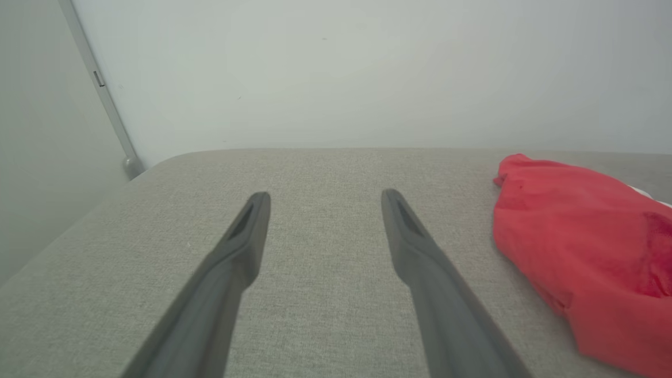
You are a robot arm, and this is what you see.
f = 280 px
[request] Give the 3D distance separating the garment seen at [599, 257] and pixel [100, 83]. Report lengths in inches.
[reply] roughly 36.7 in
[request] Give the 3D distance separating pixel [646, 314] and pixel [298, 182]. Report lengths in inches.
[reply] roughly 13.2 in
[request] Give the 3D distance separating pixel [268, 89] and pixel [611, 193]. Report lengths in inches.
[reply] roughly 24.0 in
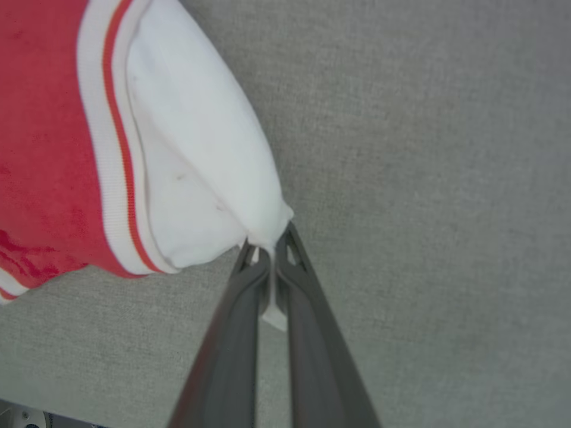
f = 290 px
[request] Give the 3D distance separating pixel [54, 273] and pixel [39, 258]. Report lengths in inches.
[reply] roughly 0.5 in
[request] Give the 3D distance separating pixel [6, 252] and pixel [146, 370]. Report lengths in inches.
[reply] roughly 3.9 in
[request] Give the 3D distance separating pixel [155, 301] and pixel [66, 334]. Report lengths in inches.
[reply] roughly 2.1 in
